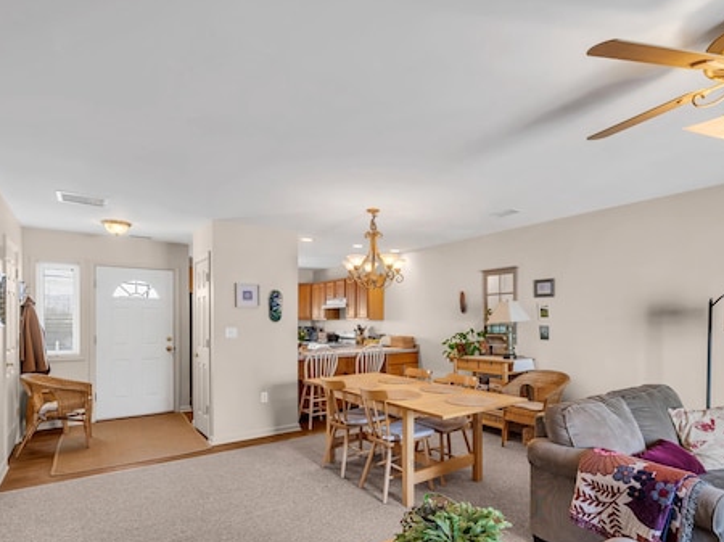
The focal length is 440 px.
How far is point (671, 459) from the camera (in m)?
2.504
